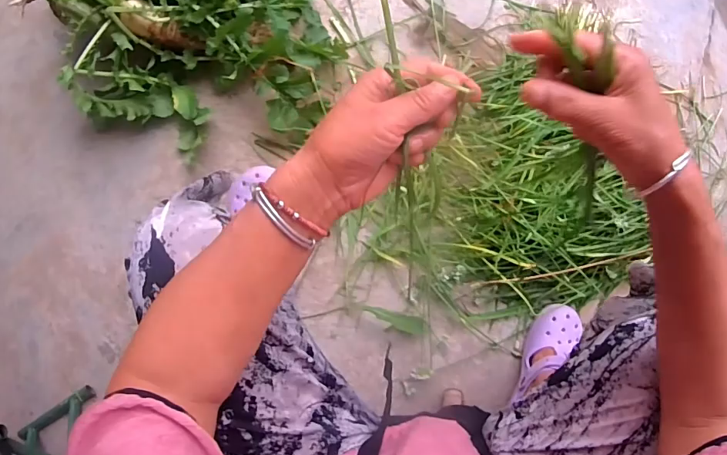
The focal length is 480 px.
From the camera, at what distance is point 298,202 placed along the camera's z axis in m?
0.301

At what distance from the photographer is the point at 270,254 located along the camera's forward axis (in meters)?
0.308

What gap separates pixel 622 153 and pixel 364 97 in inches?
6.60

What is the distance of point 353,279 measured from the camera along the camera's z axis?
0.793m

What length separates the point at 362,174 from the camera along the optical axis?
0.992ft

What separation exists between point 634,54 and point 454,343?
633mm

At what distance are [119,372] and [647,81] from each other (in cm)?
40.2

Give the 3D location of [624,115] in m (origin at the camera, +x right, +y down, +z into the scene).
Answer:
(0.153, -0.061, 0.242)

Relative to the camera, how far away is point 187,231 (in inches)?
13.99

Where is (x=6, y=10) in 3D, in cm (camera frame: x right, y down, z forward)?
(-89.0, -49.6, 83.2)

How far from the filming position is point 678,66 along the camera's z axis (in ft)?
2.622

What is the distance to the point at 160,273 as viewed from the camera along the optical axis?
341mm

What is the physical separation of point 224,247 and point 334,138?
0.102 meters

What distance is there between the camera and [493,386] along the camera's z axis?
2.652 ft

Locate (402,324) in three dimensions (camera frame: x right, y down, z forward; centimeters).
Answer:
(6.4, 16.1, 77.6)

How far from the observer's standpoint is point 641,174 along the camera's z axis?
255 millimetres

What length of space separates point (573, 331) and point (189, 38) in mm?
835

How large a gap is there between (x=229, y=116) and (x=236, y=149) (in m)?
0.061
